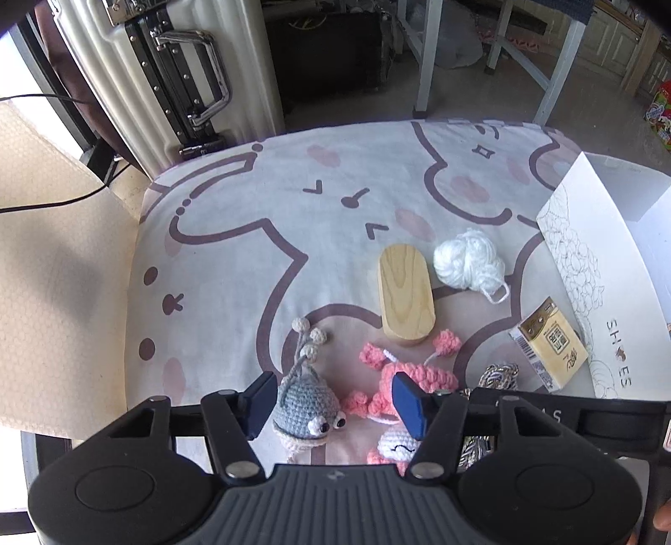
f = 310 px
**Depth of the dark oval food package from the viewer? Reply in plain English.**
I can't answer that: there isn't a dark oval food package in the photo.

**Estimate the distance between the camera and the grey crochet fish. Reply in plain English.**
Maybe 8.1 inches.

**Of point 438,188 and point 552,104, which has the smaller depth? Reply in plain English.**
Point 438,188 is nearer.

